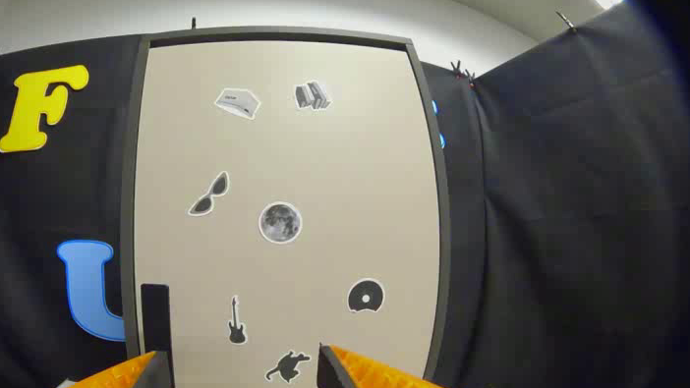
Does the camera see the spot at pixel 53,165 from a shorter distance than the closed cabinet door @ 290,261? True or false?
false
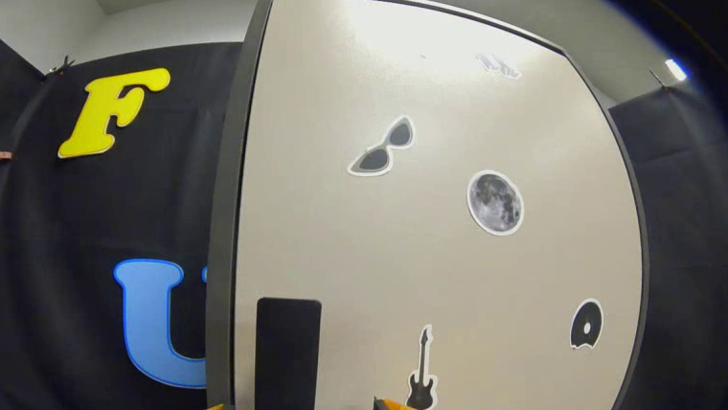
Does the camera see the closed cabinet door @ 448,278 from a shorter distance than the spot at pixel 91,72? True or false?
true
